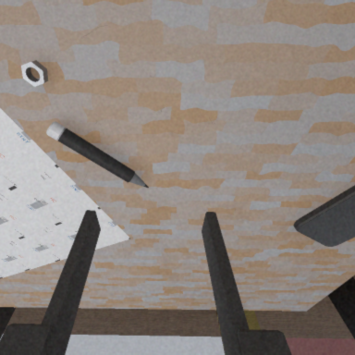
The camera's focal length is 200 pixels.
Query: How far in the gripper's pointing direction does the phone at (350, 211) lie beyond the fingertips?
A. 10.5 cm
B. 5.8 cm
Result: B
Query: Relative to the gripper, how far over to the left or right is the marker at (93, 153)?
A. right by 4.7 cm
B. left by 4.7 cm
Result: B
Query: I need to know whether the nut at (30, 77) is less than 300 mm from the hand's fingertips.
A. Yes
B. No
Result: A
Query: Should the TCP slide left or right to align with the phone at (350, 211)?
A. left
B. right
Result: B
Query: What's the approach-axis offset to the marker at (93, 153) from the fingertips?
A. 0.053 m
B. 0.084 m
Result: A
